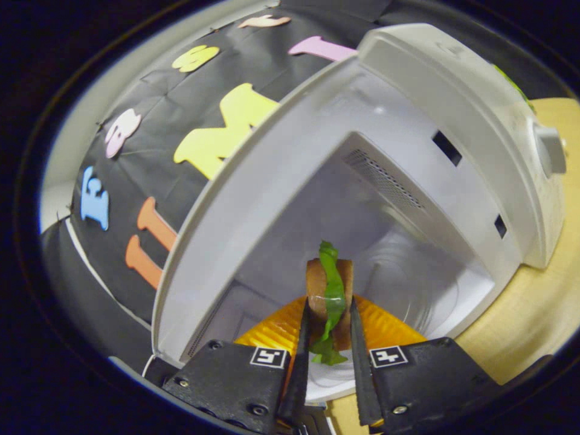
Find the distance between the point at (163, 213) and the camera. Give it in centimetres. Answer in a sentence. The image puts the point at (163, 213) at a depth of 50.3 cm.
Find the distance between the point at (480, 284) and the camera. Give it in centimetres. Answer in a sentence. The image puts the point at (480, 284) at a depth of 10.1 cm.
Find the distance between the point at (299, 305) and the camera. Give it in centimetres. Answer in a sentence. The image puts the point at (299, 305) at a depth of 11.9 cm.
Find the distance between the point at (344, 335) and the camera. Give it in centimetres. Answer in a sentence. The image puts the point at (344, 335) at a depth of 9.8 cm.
